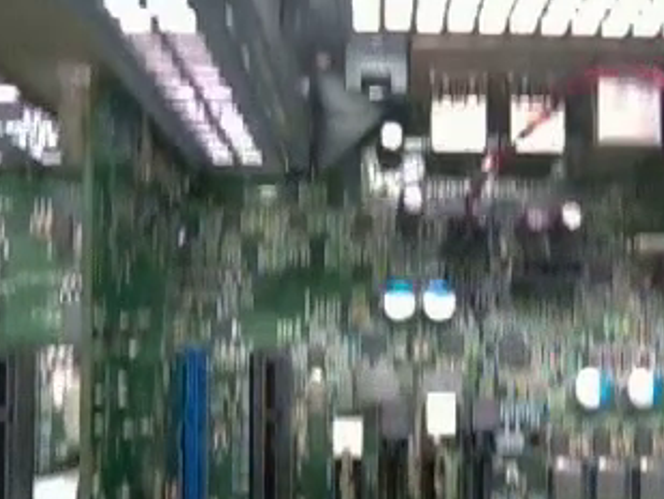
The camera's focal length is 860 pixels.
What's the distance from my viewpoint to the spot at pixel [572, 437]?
19.8 centimetres
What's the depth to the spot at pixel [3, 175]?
21.7 centimetres
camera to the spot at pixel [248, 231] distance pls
21.2 centimetres
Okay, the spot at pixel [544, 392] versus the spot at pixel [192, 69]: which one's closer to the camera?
the spot at pixel [192, 69]
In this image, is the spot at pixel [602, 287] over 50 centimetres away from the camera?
no
